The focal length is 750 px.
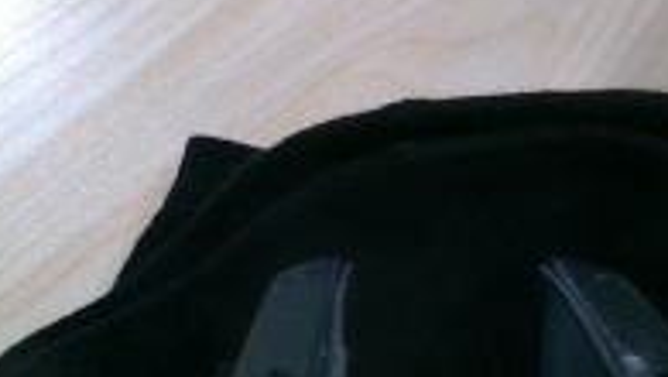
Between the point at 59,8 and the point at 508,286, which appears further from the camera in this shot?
the point at 59,8

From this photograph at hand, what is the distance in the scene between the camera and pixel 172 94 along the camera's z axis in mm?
153

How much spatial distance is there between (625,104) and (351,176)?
33 millimetres

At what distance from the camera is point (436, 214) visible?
90 millimetres

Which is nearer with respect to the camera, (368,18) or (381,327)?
(381,327)

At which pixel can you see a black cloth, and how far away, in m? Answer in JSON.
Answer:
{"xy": [471, 179], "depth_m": 0.088}

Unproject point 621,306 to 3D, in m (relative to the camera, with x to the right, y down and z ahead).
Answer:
(0.032, 0.013, 0.080)

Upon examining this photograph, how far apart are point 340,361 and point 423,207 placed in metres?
0.021

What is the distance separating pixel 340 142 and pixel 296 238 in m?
0.013

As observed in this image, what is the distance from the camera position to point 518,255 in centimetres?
9.2

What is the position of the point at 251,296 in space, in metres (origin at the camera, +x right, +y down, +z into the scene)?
(-0.010, 0.014, 0.095)

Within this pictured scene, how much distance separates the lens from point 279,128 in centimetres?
14.8

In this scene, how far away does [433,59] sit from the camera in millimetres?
156

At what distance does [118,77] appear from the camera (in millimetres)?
156

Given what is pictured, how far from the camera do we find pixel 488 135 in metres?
0.087

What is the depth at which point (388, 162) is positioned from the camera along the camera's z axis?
0.292 feet
